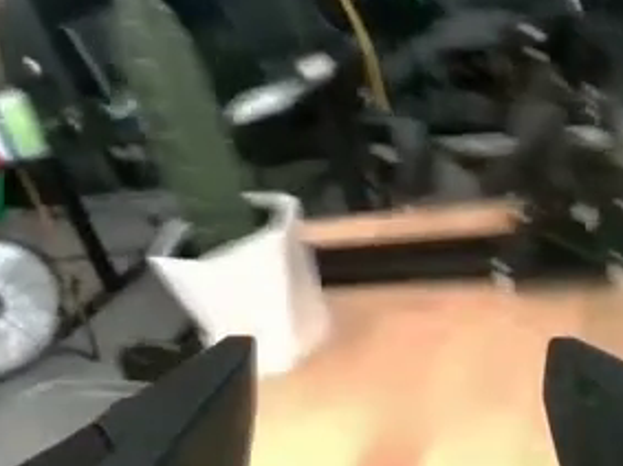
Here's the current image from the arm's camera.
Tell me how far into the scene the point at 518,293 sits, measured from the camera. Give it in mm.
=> 716 millimeters
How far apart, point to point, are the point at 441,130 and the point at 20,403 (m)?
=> 2.788 meters
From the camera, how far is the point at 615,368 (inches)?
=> 3.7 inches
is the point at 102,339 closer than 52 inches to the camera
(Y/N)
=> N
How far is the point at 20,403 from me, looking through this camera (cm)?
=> 289.2 centimeters
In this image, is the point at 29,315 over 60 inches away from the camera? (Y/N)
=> Y
